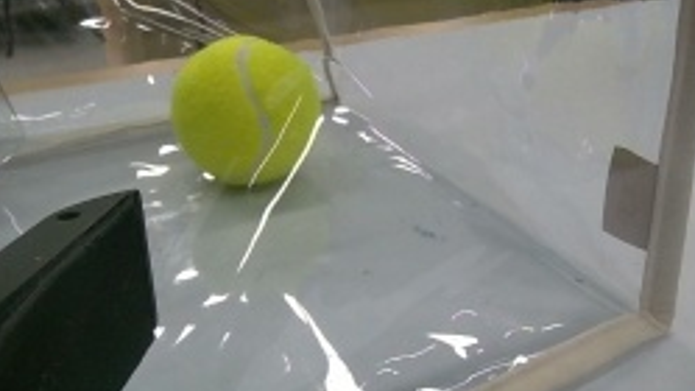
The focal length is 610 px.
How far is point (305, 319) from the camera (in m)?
0.20
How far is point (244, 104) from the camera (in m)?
0.26
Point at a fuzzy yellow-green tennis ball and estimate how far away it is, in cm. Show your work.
Location: (244, 90)
Edges: (176, 77), (309, 143)
Size in the image = √((309 - 176)² + (143 - 77)²) = 148 px
True size ≈ 6.6 cm
Distance from the camera = focal length × true size / size in the image = 610 × 6.6 / 148 = 27.2 cm
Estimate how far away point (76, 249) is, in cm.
7.2
